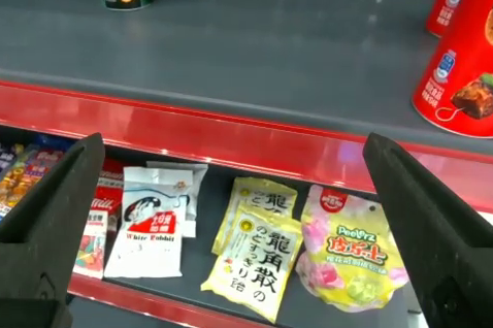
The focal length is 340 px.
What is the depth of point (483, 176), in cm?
21.7
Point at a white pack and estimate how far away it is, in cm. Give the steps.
Location: (146, 253)
Edges: (142, 277), (155, 168)
Span in pixels = √((155 - 142)² + (277 - 168)²) = 110 px
True span ≈ 20.6 cm
Distance from the camera = focal length × true span / span in pixels = 340 × 20.6 / 110 = 63.7 cm
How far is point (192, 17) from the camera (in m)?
0.377
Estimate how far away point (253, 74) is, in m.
0.278
